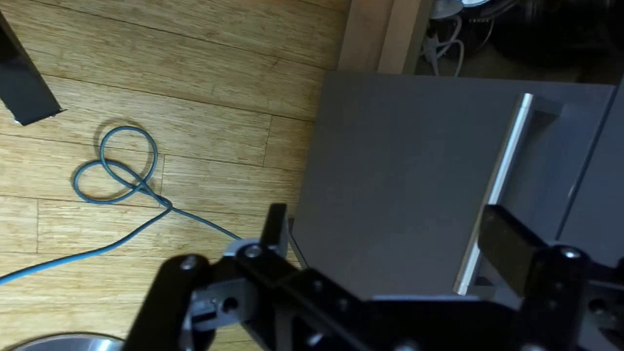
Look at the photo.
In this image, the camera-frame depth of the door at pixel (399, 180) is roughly 18.7 inches.
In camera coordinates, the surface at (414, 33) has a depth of 27.8 inches.
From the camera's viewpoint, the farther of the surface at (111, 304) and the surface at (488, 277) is the surface at (111, 304).
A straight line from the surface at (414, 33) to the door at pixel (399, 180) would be 14.9 inches long.
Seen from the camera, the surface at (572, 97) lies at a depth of 10.7 inches.
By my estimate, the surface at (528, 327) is 2.9 inches from the camera.
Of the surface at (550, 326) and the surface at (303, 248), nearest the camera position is the surface at (550, 326).
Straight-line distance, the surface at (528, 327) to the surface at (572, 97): 10.4 inches.
